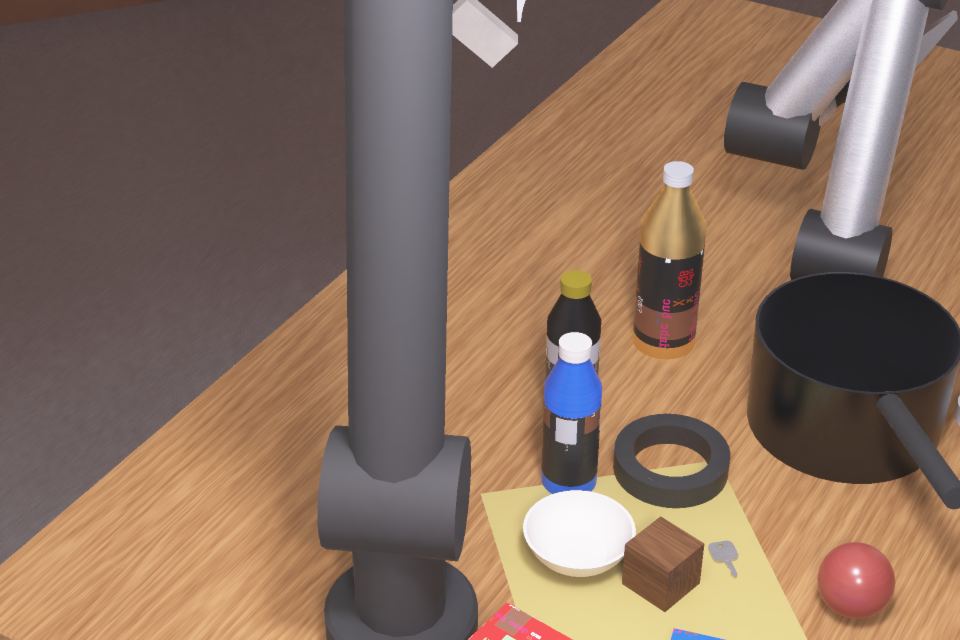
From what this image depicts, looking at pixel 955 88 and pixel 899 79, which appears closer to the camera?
pixel 899 79

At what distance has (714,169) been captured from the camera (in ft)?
6.649

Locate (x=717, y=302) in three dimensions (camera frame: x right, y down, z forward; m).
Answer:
(0.267, -0.020, 1.793)

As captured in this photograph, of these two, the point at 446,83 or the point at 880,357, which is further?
the point at 880,357

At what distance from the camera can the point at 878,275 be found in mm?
1688

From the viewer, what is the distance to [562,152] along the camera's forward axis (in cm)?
206.0

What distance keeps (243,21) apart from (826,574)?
334.6 cm

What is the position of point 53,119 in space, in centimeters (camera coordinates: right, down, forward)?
(-106.2, -49.9, 396.7)

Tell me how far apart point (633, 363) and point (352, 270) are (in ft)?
1.899

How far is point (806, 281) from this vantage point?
1.634 m

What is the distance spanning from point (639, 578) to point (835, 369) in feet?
1.312

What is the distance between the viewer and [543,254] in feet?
6.136

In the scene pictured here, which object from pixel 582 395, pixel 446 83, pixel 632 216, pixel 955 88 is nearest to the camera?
pixel 446 83

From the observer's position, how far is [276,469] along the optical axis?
61.61 inches

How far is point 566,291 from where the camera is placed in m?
1.538

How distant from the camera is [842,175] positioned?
1.660 m

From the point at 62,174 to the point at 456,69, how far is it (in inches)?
41.98

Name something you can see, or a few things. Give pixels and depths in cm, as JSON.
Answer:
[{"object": "bottle", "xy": [571, 418], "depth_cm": 147.2}, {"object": "ball", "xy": [856, 580], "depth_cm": 136.6}]
